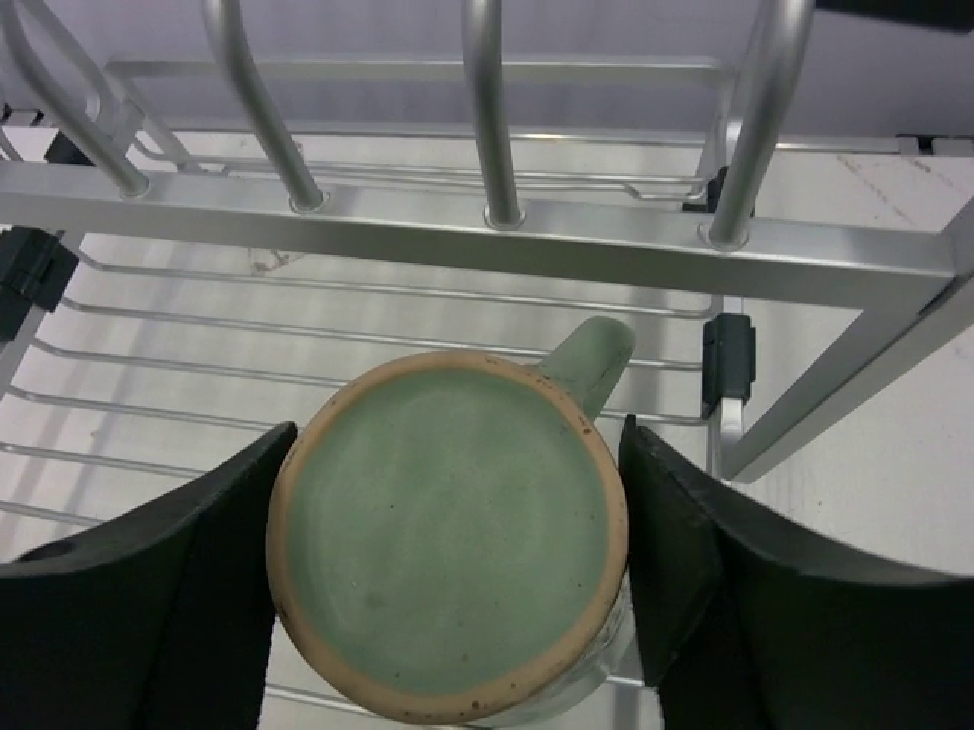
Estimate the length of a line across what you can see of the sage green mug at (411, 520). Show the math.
Physical size ≈ 6.8 cm
Edge pixels: (268, 520), (626, 520)
Size in the image = 626 - 268 = 358 px
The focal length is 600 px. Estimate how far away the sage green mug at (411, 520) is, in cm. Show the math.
Distance = focal length · physical size / size in the image = 600 · 6.8 / 358 = 11.4 cm
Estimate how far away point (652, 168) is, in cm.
34.4
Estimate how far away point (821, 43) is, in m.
0.328
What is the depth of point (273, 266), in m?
0.341
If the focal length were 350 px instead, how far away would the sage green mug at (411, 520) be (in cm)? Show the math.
Distance = focal length · physical size / size in the image = 350 · 6.8 / 358 = 6.6 cm
